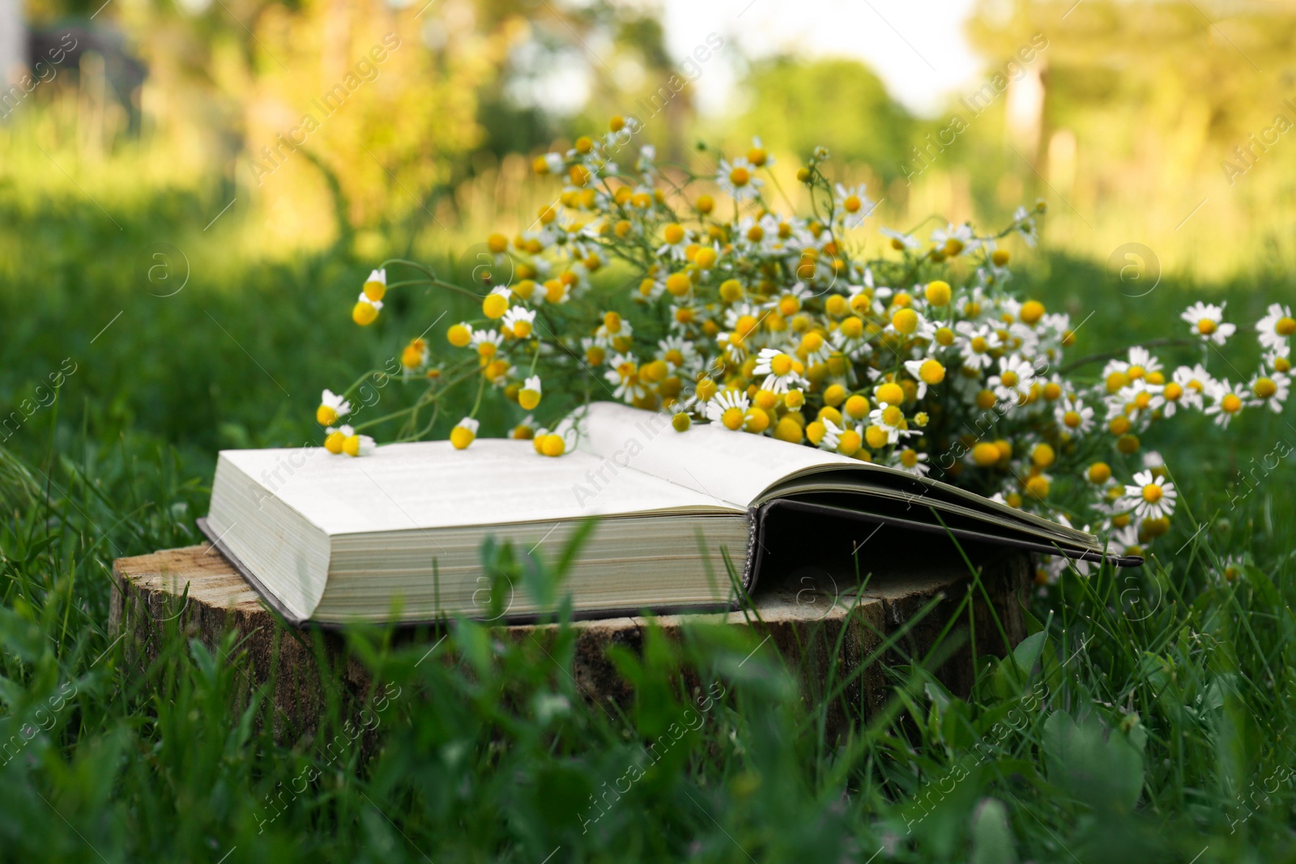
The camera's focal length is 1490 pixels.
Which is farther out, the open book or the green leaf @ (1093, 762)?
open book
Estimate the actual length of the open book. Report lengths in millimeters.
261
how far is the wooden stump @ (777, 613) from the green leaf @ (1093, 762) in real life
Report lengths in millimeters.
95
